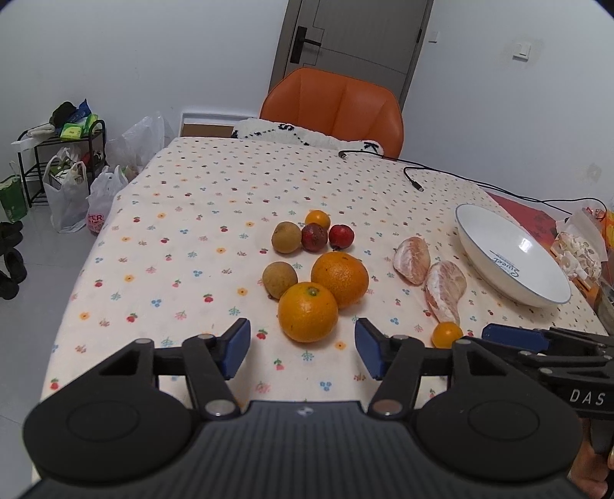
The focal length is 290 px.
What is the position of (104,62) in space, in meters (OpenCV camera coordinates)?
(-1.175, -1.137, 1.054)

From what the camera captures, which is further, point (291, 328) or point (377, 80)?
point (377, 80)

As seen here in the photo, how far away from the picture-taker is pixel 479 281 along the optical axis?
0.291 metres

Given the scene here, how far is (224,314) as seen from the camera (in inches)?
7.35

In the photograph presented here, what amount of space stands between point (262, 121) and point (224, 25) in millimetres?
965

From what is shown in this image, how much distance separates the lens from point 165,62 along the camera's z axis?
1198 millimetres

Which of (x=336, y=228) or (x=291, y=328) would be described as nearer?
(x=291, y=328)

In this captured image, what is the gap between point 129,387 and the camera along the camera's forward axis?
59mm

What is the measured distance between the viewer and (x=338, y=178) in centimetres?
42.7

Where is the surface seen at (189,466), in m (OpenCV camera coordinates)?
(-0.021, 0.038, 0.039)

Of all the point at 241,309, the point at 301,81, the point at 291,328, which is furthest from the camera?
the point at 301,81

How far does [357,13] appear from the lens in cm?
121.6

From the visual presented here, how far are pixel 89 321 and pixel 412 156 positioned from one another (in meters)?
1.813

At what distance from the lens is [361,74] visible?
1.494 metres

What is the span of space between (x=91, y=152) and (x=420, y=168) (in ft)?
5.381

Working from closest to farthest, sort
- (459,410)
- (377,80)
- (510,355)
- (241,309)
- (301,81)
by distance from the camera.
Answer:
(459,410)
(510,355)
(241,309)
(301,81)
(377,80)

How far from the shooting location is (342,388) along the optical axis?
16.2cm

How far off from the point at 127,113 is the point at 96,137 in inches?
9.53

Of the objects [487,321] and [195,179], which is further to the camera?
[195,179]

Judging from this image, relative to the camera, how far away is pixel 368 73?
1.496 metres

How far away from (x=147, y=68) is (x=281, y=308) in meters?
1.741

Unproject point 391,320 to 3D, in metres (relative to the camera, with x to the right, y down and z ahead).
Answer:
(0.068, 0.050, 0.216)

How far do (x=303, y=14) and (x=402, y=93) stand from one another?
32.64 inches
